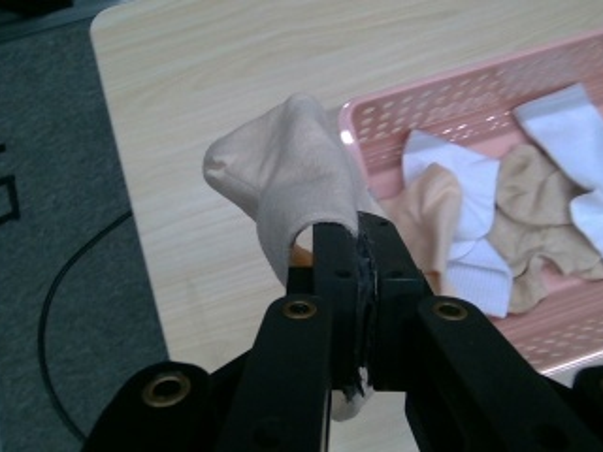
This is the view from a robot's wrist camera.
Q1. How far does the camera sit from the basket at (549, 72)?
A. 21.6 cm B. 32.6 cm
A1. B.

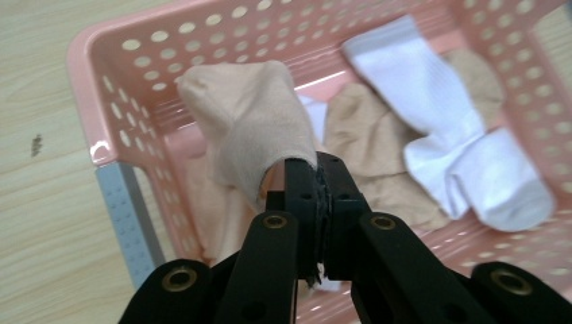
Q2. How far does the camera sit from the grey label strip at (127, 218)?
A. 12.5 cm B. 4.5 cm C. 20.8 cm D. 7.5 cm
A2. A.

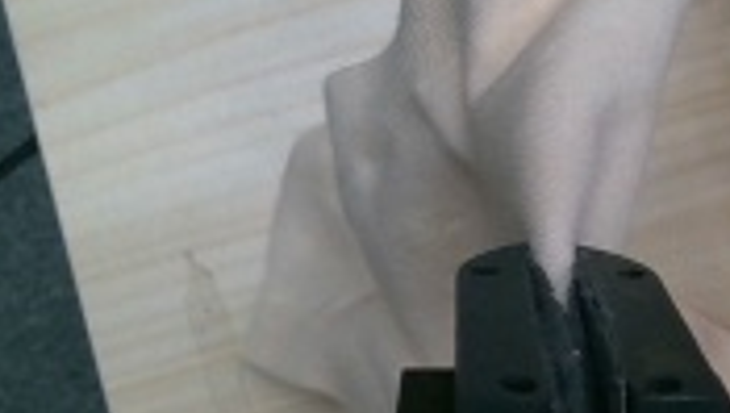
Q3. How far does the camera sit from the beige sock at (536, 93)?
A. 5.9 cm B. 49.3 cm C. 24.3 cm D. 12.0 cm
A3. D.

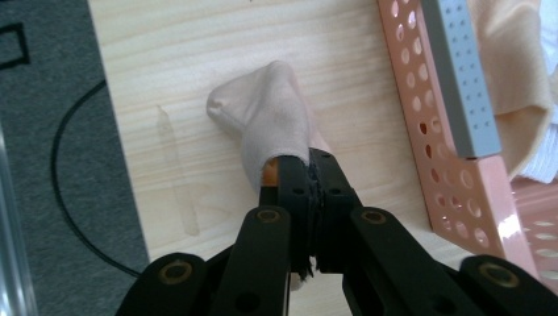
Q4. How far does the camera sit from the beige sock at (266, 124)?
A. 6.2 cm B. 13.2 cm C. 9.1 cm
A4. B.

